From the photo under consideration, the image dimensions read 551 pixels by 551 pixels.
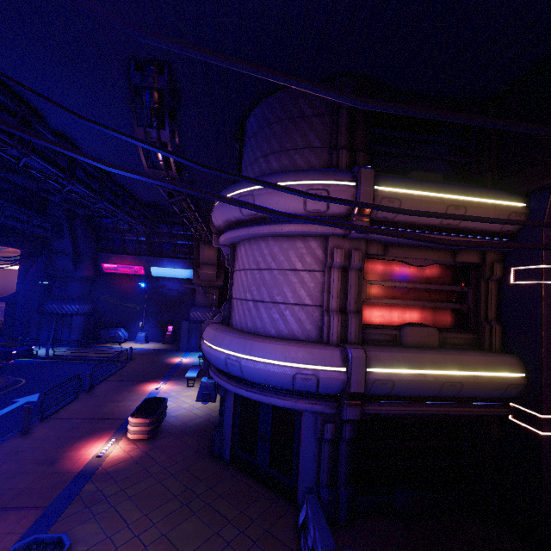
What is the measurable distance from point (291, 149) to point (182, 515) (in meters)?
10.7

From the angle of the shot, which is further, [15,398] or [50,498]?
[15,398]

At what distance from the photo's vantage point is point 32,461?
902 cm

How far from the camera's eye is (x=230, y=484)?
853 cm

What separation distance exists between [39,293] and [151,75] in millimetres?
25194

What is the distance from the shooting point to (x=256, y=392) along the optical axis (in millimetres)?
7586

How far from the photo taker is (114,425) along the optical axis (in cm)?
1157

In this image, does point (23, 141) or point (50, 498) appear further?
point (23, 141)

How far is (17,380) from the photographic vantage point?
54.0 ft

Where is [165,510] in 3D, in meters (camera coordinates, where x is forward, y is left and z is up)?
(7.39, 2.95, -6.30)

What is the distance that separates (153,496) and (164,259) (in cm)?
2350

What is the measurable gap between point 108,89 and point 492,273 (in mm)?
13977

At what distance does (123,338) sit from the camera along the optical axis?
89.1 ft

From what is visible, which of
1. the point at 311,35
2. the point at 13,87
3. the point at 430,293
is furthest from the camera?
the point at 13,87

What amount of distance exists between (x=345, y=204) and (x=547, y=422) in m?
9.39

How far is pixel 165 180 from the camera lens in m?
1.27

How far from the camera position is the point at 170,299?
29391 millimetres

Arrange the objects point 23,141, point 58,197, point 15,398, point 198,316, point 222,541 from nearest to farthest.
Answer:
point 222,541
point 23,141
point 15,398
point 58,197
point 198,316

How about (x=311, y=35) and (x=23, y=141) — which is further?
(x=23, y=141)

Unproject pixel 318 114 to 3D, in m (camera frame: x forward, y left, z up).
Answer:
(8.28, -1.31, 4.85)

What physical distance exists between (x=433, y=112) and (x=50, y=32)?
36.3 feet

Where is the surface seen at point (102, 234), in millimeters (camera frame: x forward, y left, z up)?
(27203, 17129, 4038)

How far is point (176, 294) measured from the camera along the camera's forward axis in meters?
29.5
